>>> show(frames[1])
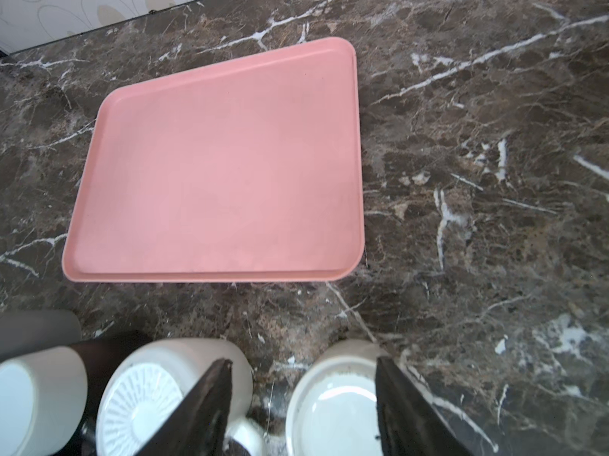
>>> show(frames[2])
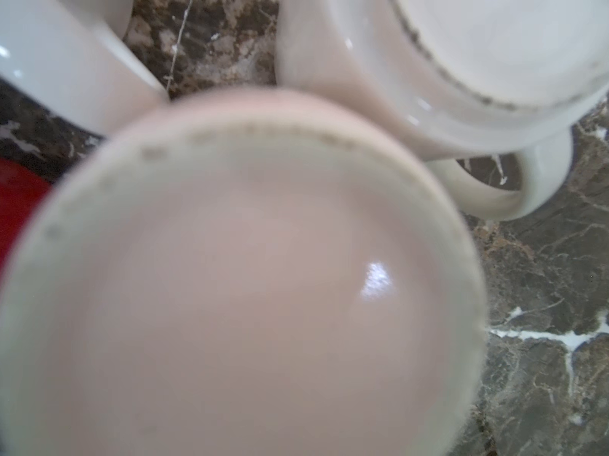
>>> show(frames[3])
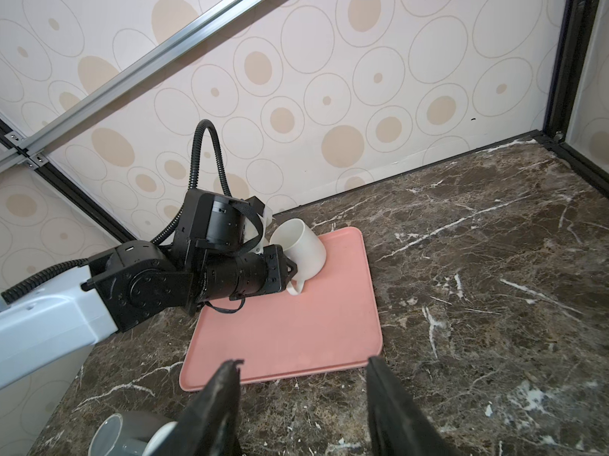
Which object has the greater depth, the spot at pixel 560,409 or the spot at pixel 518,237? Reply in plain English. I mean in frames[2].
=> The spot at pixel 560,409, I'd say.
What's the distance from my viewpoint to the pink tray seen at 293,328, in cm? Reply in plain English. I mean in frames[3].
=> It's roughly 45.5 cm from the lens.
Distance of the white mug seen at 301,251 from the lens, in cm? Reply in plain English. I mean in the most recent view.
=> About 48.3 cm from the camera.
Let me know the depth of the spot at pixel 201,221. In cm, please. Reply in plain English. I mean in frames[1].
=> That's 29.9 cm.
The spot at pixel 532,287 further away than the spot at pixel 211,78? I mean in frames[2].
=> yes
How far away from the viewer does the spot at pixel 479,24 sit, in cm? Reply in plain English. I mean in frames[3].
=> 45.5 cm or so.
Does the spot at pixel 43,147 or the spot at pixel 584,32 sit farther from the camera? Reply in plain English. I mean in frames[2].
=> Probably the spot at pixel 43,147.
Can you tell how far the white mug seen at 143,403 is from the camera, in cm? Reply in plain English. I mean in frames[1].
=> It's roughly 17.5 cm from the lens.
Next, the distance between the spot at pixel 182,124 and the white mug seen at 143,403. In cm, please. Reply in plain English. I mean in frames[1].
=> About 30.1 cm.
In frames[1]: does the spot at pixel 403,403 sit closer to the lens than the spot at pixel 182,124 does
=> yes
